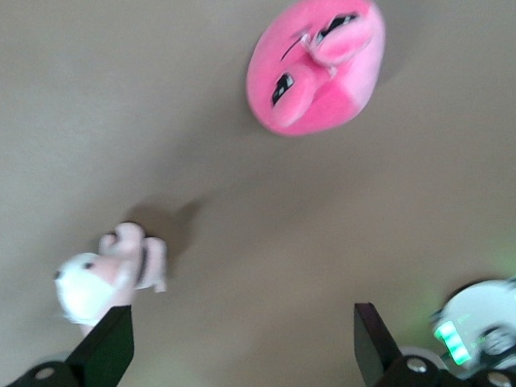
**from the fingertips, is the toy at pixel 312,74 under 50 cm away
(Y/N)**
Y

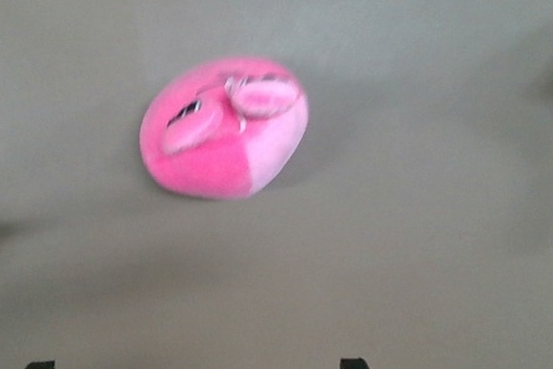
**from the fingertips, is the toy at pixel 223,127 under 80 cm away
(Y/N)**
Y

